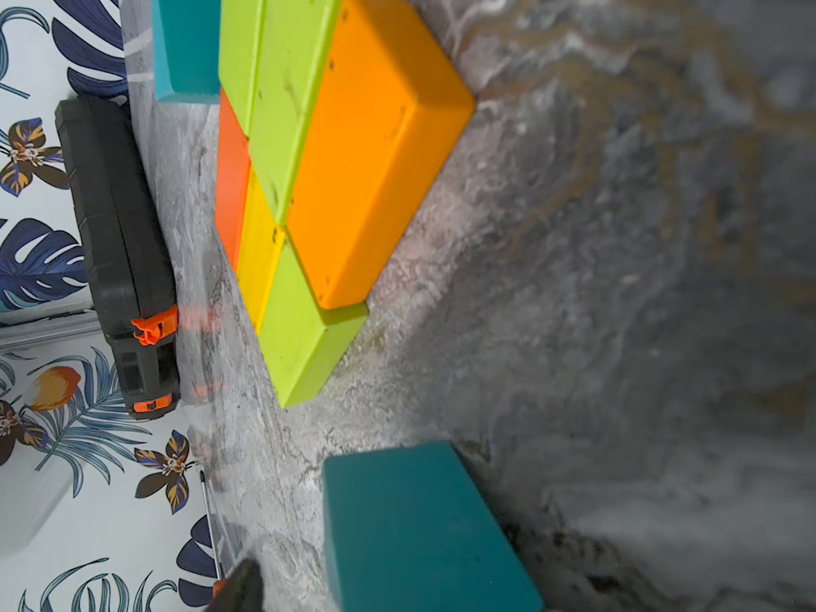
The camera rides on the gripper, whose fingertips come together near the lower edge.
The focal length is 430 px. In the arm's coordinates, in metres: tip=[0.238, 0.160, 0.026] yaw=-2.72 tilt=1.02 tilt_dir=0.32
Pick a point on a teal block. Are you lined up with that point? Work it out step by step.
Teal block: pixel (418, 549)
Going straight down, the gripper lands at: (460, 536)
Error right in the picture ~ 0.015 m (measured in the arm's xy plane; from this camera angle, the point appears left of the landing spot)
Error up in the picture ~ 0.024 m (measured in the arm's xy plane; from this camera angle, the point appears below the landing spot)
Picture right, in the arm's axes = (cos(yaw), sin(yaw)) = (cos(-2.72), sin(-2.72)) = (-0.912, -0.409)
Picture up, in the arm's axes = (-sin(yaw), cos(yaw)) = (0.409, -0.912)
Move = error right * picture right + error up * picture up = 0.015 * (-0.912, -0.409) + 0.024 * (0.409, -0.912) = (-0.004, -0.028) m
Target = tip + move = (0.238, 0.160) + (-0.004, -0.028) = (0.234, 0.132) m
Distance to move = sqrt((-0.004)**2 + (-0.028)**2) = 0.028 m
Lined up (within 0.02 m)? 0.028 >= 0.02, so no
